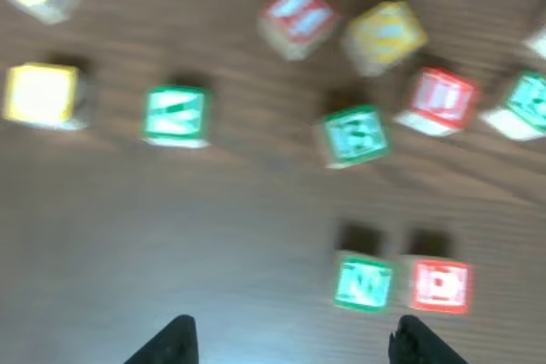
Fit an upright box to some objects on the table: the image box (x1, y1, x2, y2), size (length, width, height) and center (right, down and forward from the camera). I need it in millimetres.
1. green letter cube: [144, 85, 210, 148]; [33, 33, 30]; [-56, -37, 276] mm
2. red letter cube: [410, 258, 472, 314]; [51, 31, 30]; [105, 63, 277] mm

